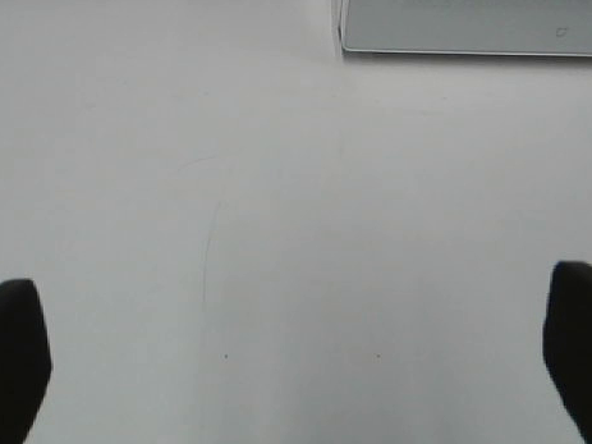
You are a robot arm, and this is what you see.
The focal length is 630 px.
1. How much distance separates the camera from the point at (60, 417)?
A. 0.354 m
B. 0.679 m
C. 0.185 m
A.
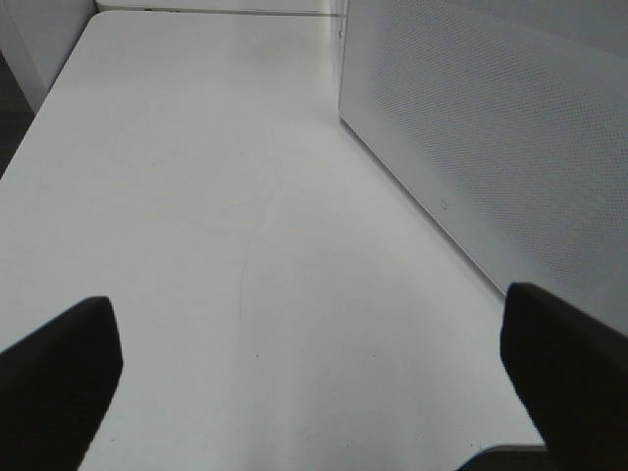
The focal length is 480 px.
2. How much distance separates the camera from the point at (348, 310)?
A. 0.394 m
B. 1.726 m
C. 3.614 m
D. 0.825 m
A.
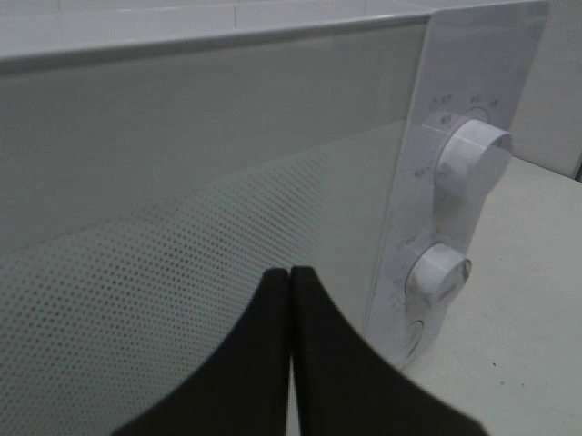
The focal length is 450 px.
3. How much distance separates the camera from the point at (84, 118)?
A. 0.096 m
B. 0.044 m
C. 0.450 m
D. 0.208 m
A.
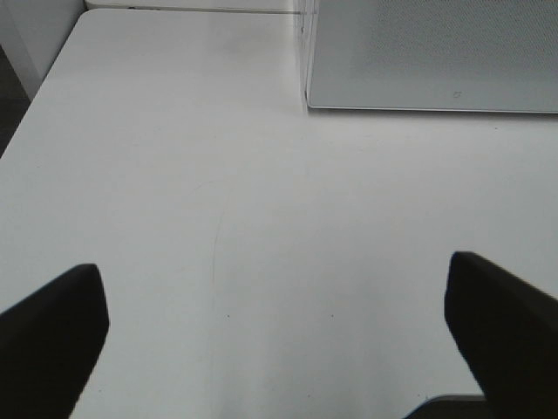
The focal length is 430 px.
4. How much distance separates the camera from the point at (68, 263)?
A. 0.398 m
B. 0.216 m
A.
